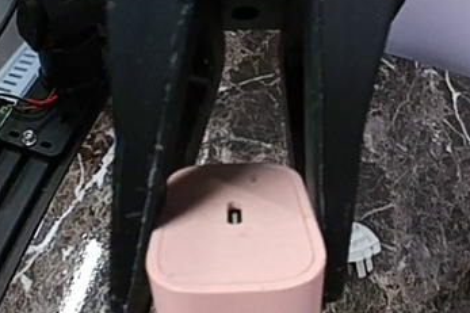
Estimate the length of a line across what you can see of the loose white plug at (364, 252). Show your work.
Real size: about 3.9 cm
Endpoints: (361, 277), (368, 227)
Size in the image = sqrt((368 - 361)^2 + (277 - 227)^2) = 50 px
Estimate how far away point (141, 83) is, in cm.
7.7
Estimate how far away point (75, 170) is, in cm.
38.7
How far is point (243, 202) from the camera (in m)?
0.08
